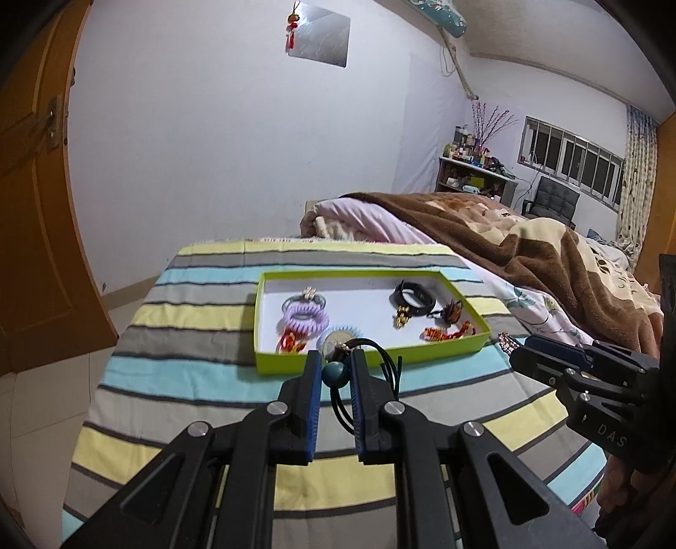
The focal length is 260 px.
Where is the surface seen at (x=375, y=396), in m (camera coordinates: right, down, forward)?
(0.014, 0.037, 0.084)

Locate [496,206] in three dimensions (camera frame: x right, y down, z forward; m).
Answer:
(1.082, -0.560, 1.427)

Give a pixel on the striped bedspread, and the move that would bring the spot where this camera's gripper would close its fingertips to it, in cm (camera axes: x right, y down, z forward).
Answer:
(203, 330), offset (-15.8, 1.4, 15.5)

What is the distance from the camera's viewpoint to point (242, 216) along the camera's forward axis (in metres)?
1.286

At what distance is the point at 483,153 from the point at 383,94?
134.9cm

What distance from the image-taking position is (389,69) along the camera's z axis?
4.205ft

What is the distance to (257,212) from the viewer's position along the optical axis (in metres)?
1.332

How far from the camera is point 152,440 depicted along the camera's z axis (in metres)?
0.159

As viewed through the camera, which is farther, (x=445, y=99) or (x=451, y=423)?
(x=445, y=99)

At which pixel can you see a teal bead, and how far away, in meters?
(336, 374), 0.113 meters

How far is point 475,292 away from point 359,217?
0.427 meters

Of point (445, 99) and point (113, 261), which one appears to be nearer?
point (113, 261)

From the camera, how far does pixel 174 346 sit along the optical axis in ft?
0.835

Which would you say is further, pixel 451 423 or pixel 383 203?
pixel 383 203

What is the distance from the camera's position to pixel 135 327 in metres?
0.264

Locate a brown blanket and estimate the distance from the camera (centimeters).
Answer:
(528,262), 60.7 centimeters

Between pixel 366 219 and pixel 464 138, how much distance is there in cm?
231.0

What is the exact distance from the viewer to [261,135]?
1110 mm

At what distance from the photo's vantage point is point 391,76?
133.0 cm

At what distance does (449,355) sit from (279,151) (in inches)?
51.59

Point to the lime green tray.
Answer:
[372, 357]
